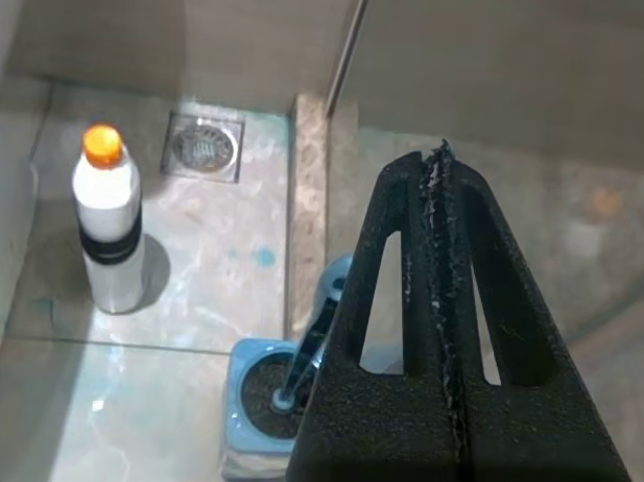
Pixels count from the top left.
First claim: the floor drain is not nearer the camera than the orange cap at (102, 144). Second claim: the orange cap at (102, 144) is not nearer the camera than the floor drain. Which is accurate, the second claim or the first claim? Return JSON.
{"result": "the first claim"}
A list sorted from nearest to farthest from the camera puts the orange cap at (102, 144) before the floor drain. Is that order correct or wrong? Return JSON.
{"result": "correct"}
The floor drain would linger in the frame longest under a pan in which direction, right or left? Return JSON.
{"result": "left"}
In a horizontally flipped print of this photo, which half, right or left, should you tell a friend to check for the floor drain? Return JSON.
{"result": "right"}
